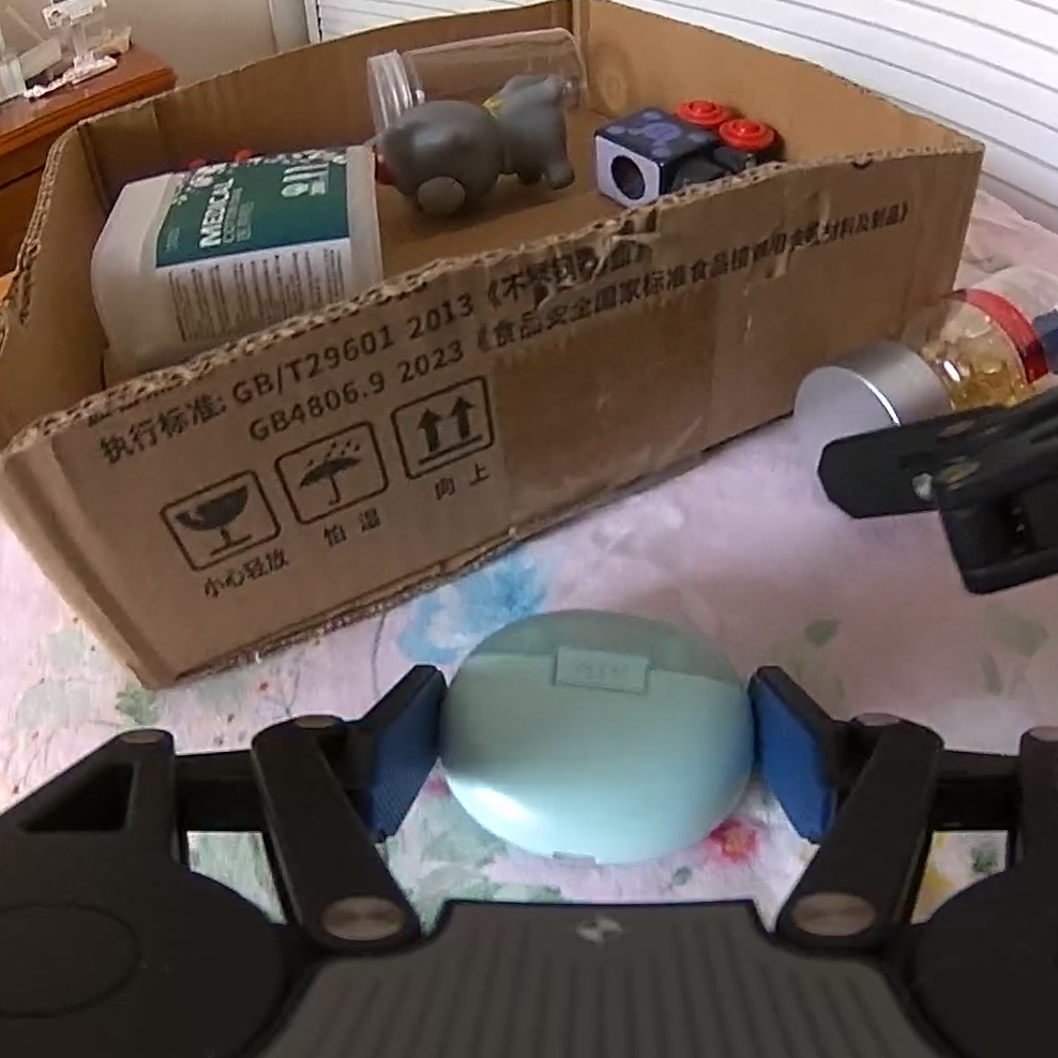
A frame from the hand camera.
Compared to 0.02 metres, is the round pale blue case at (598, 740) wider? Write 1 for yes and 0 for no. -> 1
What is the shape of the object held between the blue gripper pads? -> Rounded and oval
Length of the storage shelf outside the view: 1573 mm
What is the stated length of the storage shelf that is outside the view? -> The stated length of the storage shelf is 1573 mm.
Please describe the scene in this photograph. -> A black gripper with blue pads holds a pale blue-green object above a floral cloth. Behind it stands an open cardboard box containing several items, including a grey animal figure and a clear plastic container. At the right, part of a second black gripper is near a transparent container with a silver lid.
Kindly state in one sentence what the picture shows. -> The picture shows a robotic gripper grasping a smooth pale object in front of an open cardboard box of assorted items on a floral cloth.
